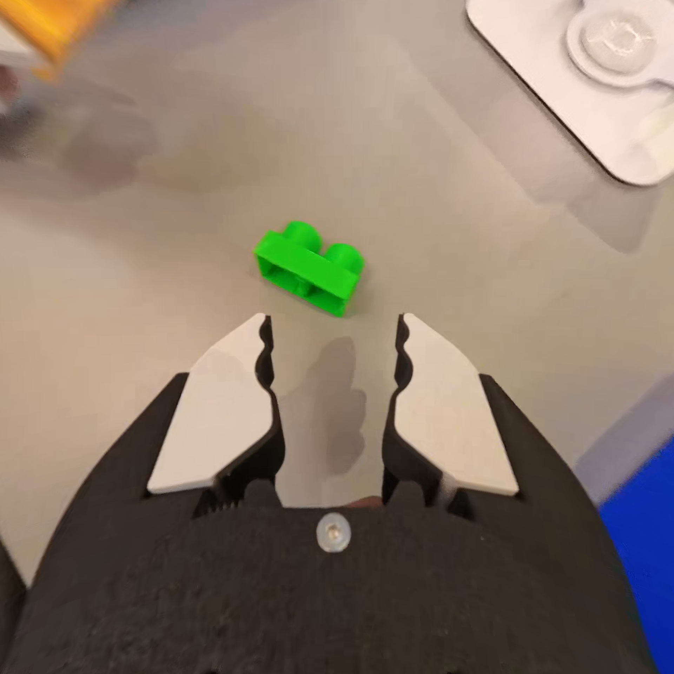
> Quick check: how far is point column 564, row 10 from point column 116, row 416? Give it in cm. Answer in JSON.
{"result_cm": 48.8}
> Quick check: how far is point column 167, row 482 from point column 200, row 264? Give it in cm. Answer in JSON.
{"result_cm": 17.3}
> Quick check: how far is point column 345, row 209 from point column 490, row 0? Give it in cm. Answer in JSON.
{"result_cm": 24.1}
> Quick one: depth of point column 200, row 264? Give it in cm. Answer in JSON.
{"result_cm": 20.0}
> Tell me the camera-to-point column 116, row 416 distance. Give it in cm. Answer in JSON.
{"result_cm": 18.0}
